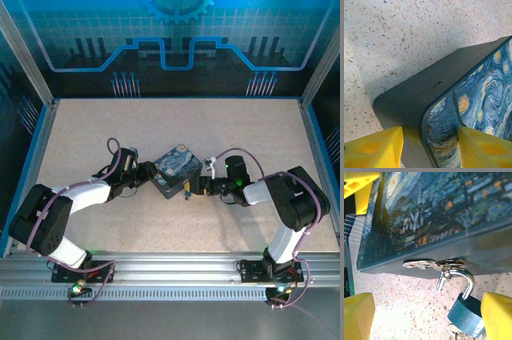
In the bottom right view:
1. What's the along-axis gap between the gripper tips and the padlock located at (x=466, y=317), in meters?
0.005 meters
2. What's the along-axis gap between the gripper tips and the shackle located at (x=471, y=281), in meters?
0.010 meters
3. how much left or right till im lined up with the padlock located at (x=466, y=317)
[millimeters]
right by 25 millimeters
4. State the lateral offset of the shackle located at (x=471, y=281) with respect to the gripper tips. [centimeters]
right by 2.6 centimeters
